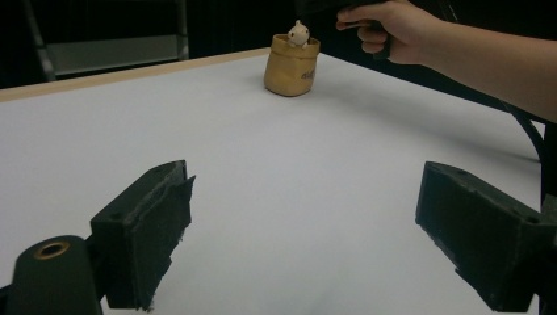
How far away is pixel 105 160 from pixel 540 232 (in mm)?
291

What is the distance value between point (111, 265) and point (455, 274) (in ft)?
0.752

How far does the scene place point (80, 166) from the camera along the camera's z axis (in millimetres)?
248

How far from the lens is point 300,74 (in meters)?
0.420

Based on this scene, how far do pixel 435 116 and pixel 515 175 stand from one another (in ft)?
0.490

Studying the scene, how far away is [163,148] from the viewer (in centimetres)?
28.5

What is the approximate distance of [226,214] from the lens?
22.5 cm

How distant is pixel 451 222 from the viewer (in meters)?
0.085

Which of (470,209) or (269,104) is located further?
(269,104)

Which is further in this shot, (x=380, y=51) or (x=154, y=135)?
(x=380, y=51)

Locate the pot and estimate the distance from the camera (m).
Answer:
[292,64], 0.411 m

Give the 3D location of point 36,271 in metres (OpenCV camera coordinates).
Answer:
(-0.044, 0.021, 0.052)

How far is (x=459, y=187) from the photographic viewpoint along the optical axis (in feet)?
0.270

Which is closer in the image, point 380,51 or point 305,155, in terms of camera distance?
point 305,155

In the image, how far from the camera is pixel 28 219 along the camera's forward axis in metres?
0.196

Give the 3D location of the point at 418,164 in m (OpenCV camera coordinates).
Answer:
(0.163, 0.009, 0.327)

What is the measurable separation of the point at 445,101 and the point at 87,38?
176.6cm

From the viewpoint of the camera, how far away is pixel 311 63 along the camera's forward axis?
428 mm
